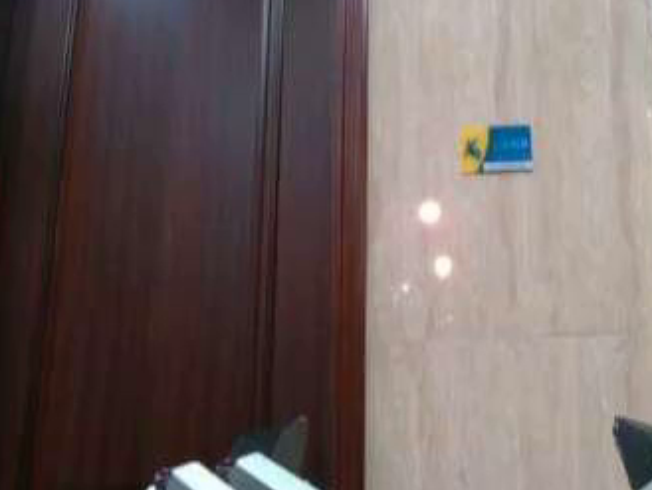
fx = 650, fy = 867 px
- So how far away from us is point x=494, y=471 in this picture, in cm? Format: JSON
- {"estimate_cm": 97.7}
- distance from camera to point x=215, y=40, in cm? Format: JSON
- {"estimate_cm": 129.8}
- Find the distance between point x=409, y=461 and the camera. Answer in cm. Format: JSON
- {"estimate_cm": 100.0}
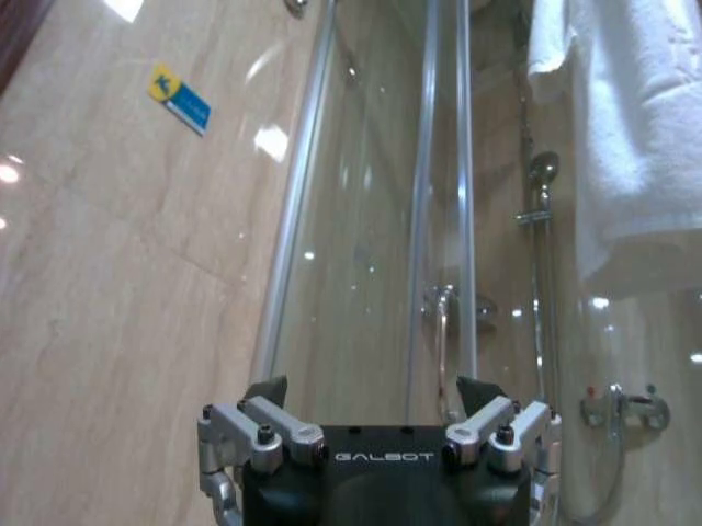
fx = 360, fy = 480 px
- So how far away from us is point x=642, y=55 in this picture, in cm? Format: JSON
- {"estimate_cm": 44.4}
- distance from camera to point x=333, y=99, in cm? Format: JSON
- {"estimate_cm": 102.9}
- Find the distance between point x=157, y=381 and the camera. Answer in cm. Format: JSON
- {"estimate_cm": 63.5}
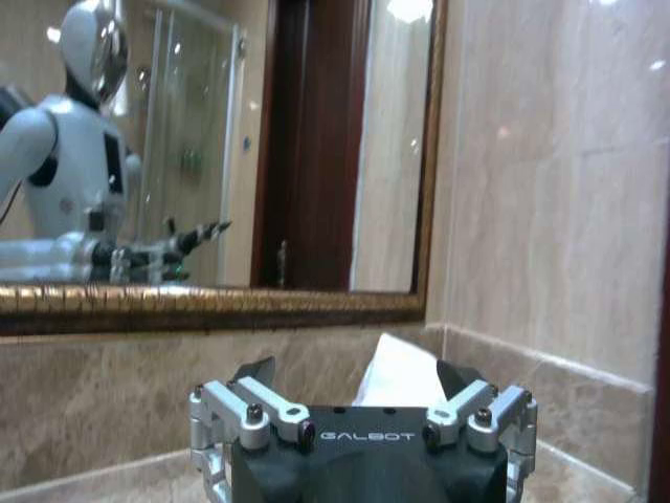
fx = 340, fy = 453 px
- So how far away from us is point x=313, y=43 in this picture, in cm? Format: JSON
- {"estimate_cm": 156.9}
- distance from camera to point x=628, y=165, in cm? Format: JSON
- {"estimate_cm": 54.6}
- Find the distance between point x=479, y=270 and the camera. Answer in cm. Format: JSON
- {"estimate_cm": 73.0}
